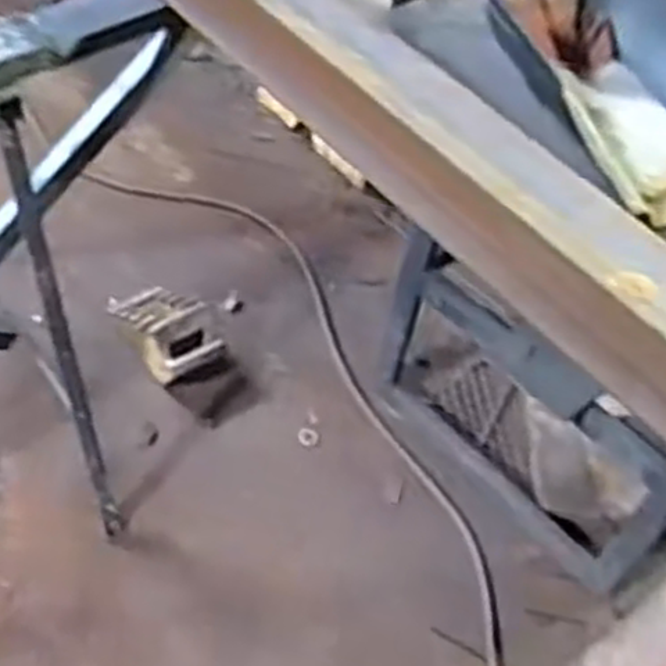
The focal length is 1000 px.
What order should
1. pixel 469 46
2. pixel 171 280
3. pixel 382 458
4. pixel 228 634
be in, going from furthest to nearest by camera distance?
1. pixel 171 280
2. pixel 382 458
3. pixel 228 634
4. pixel 469 46

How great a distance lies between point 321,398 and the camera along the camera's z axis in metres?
1.78

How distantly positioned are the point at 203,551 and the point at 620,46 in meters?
0.99

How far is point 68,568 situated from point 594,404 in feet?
2.80

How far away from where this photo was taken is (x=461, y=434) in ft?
6.07

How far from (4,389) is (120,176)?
511 mm

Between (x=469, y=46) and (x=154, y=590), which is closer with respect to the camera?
(x=469, y=46)

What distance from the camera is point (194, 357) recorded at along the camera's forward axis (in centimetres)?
176.9

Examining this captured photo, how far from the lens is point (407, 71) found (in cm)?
116.5

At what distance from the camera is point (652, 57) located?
1.31 meters

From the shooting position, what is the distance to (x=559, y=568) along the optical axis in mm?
1631

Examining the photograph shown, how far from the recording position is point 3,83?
121.6cm

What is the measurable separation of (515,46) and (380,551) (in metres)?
0.83

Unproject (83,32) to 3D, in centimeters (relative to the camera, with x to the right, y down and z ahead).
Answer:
(-32.5, -39.1, 126.5)

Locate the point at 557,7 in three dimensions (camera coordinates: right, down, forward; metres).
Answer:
(0.292, -0.429, 1.336)

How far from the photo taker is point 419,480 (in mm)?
1732

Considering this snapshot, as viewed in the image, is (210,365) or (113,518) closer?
(113,518)

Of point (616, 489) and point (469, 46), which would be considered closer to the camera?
point (469, 46)

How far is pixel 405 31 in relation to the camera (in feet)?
4.72

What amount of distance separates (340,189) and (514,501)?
81.2 cm

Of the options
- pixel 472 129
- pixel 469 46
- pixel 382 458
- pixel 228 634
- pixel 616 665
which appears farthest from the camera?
pixel 382 458

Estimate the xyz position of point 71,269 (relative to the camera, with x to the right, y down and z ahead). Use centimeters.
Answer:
(-53.9, -13.0, 200.6)

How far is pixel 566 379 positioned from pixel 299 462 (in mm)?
499
